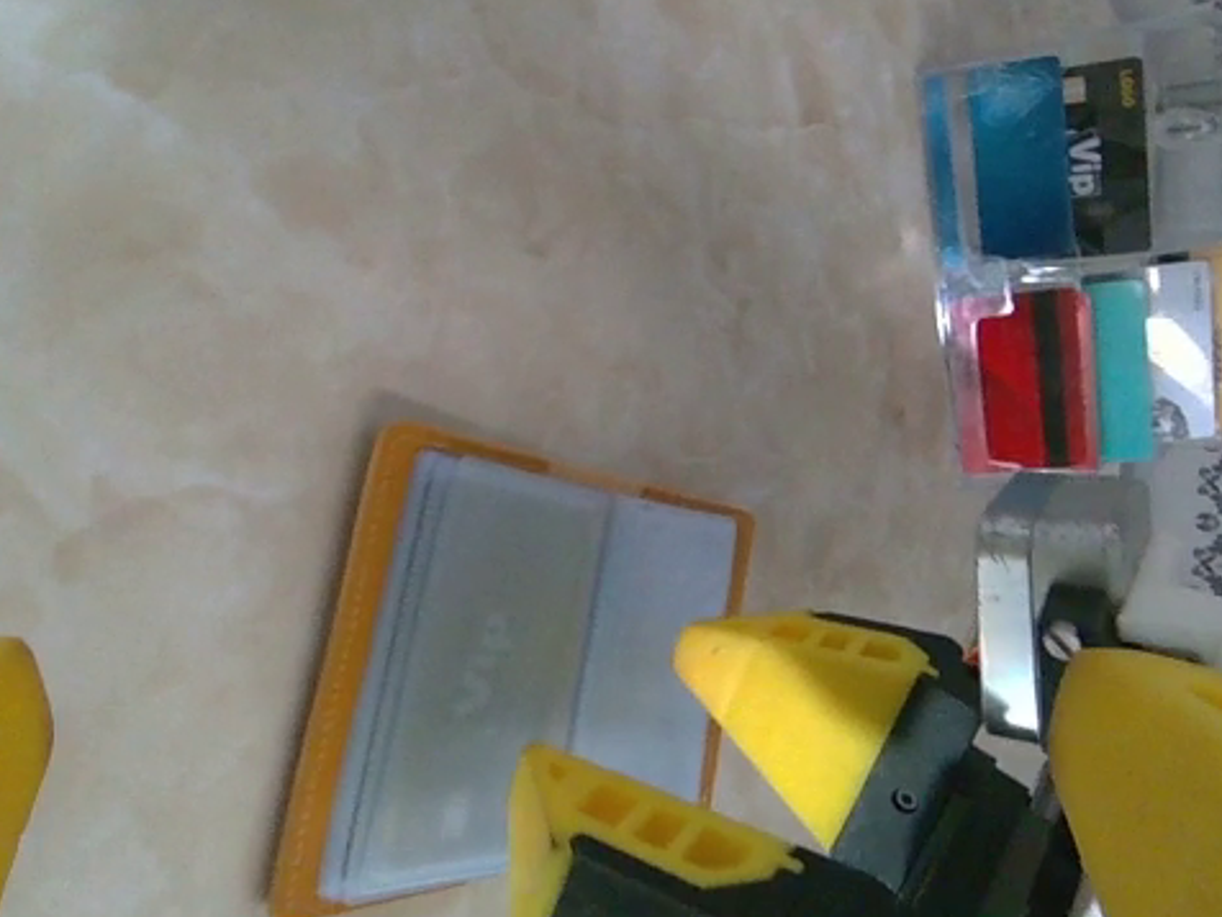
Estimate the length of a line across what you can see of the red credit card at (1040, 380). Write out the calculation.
Real size ≈ 4.8 cm
Endpoints: (981, 384), (1091, 377)
Size in the image = √((1091 − 981)² + (384 − 377)²) = 110 px
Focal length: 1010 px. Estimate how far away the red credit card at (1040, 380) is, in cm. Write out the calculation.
Depth = focal length × real size / size in the image = 1010 × 4.8 / 110 = 44.1 cm
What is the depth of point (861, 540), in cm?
40.5
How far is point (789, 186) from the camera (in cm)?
35.9
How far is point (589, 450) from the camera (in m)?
0.280
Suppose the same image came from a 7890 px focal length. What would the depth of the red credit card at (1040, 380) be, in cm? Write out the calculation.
Depth = focal length × real size / size in the image = 7890 × 4.8 / 110 = 344.3 cm
